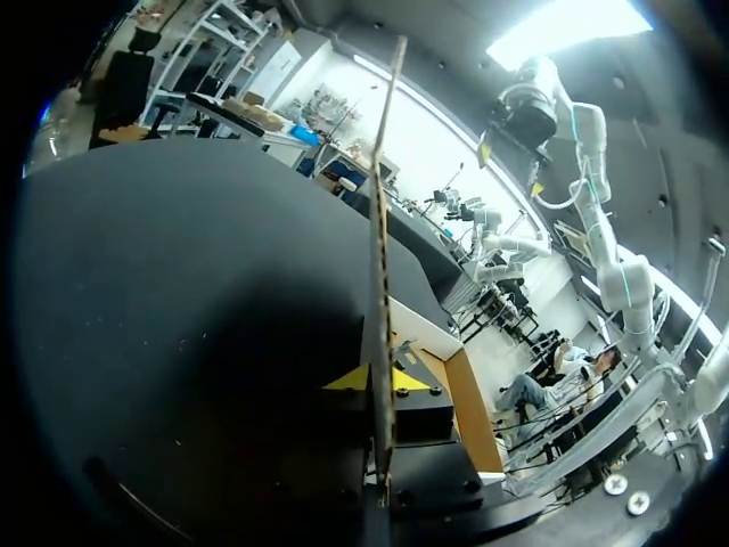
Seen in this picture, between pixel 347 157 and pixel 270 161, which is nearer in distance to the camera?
pixel 270 161

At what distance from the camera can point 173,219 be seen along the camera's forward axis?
0.597 ft

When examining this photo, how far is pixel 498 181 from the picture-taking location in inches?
165.39

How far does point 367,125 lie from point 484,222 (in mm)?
3705

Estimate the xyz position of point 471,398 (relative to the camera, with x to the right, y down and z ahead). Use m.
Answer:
(0.125, 0.152, 0.269)

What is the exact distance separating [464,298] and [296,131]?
1960 mm

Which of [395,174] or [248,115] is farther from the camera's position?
[395,174]

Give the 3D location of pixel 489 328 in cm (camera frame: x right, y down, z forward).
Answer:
(221.6, 91.2, 422.3)

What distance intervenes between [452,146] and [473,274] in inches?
131.30

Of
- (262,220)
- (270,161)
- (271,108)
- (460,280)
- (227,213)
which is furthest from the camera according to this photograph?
(271,108)

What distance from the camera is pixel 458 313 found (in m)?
2.038

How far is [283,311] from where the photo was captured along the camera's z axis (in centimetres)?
21.1

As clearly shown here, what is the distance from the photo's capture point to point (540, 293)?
16.166 ft

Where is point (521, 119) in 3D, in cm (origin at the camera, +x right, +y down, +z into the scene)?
(23.2, -25.9, 26.2)

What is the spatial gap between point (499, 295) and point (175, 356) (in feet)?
7.164

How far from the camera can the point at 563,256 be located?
453.6cm

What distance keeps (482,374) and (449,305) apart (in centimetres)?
108.8

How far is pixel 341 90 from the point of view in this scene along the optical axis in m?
3.531

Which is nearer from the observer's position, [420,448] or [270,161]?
[420,448]

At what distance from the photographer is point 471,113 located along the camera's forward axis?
134.24 inches

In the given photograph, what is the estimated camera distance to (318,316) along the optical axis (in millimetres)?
241

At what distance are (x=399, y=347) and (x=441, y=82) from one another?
190.30 inches

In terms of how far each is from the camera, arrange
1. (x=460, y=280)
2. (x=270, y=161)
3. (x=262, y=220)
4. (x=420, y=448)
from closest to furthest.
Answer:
1. (x=420, y=448)
2. (x=262, y=220)
3. (x=270, y=161)
4. (x=460, y=280)
